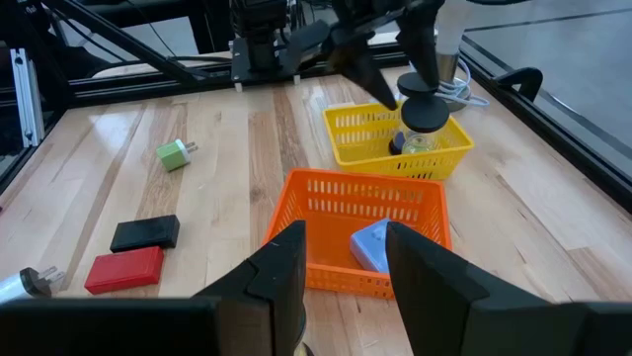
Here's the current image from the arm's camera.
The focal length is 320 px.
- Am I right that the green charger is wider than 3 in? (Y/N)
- N.
